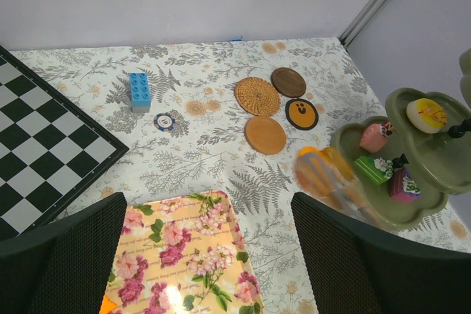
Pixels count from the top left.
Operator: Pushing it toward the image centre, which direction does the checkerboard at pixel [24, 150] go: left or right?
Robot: right
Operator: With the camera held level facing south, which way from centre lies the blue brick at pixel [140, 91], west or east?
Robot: east
